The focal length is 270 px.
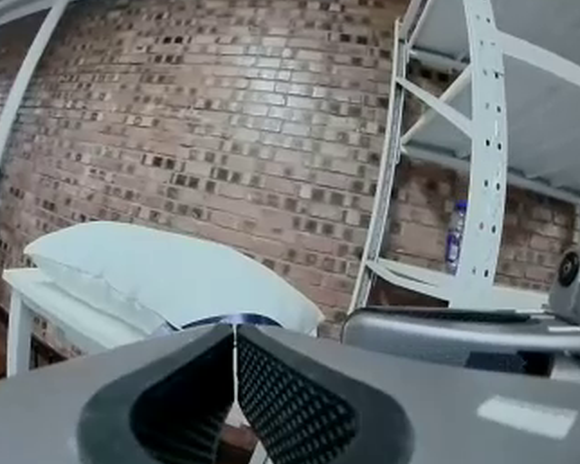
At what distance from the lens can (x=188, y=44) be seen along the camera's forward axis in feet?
3.558

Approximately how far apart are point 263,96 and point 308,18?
46.5 centimetres

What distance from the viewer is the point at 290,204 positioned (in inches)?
40.58

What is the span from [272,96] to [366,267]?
30.14 inches

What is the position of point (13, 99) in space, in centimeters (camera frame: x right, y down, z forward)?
(-166.0, -76.7, 99.9)

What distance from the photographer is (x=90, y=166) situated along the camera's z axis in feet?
3.621

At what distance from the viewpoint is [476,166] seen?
354 millimetres

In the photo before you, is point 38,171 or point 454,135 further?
point 38,171

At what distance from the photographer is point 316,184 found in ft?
3.364

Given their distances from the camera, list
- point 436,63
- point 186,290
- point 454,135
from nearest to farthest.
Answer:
point 186,290
point 454,135
point 436,63

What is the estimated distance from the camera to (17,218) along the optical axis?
1.141 meters

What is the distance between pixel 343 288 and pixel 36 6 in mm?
3131

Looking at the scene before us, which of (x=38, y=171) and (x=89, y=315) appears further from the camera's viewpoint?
(x=38, y=171)

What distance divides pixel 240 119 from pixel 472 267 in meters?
0.984

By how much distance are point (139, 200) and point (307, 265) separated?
2.529 feet

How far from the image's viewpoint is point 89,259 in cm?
47.3

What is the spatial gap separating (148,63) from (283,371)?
153.1 centimetres

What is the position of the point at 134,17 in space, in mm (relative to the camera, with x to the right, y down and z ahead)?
(-880, -1263, 1118)

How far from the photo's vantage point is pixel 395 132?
3.008 feet

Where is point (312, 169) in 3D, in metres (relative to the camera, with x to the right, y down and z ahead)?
(0.090, -0.236, 1.028)

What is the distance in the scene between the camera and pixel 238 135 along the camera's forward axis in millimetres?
1053

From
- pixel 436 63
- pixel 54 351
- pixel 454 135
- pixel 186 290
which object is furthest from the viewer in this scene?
pixel 54 351
